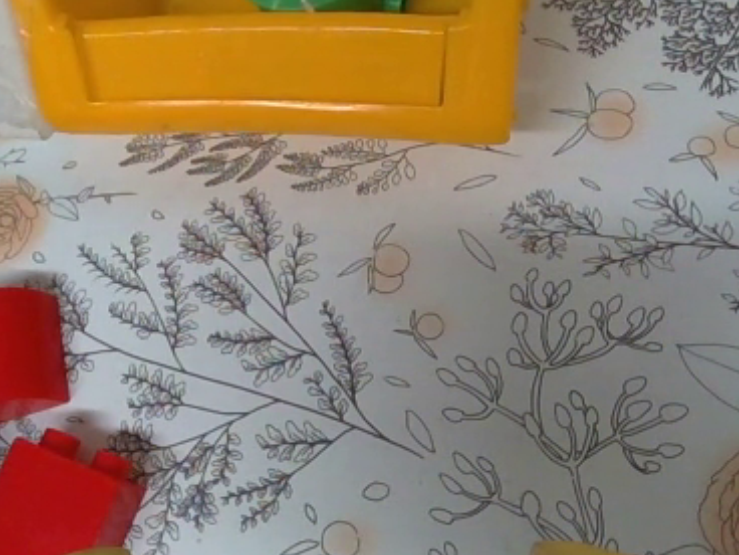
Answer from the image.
How far does point (701, 73) lie from the point of view of this shot? Answer in centimetres. 20.5 cm
distance from camera to point (412, 234)? Answer in centimetres. 20.3 cm
Camera distance of point (201, 352)? Answer in centimetres. 20.2 cm
Give the depth of point (653, 330) relative to the camera. Answer in centimetres. 18.4 cm
What's the depth of point (121, 379) in this frame? Answer in centimetres. 20.3 cm
How far does the camera sit from point (657, 224)? Answer in centimetres. 19.3 cm
Estimate the distance between the camera and point (250, 81). Answer in centimetres. 18.5 cm
